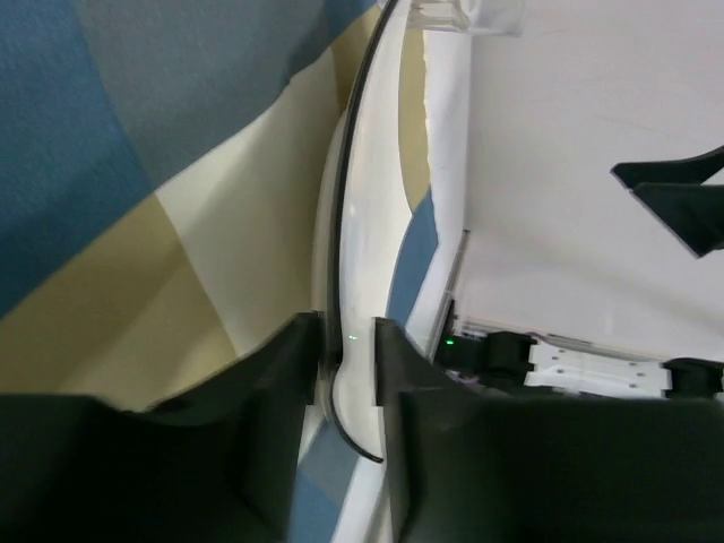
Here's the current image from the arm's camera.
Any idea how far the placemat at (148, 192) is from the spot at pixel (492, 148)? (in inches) My estimate is 30.3 in.
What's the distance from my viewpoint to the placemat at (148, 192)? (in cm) Approximately 13.0 cm.
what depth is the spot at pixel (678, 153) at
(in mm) Depth: 709 mm.
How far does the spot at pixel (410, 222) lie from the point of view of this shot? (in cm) The camera is 42.6 cm from the spot at pixel (410, 222).
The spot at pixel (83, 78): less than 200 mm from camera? yep
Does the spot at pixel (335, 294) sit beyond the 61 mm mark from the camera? yep
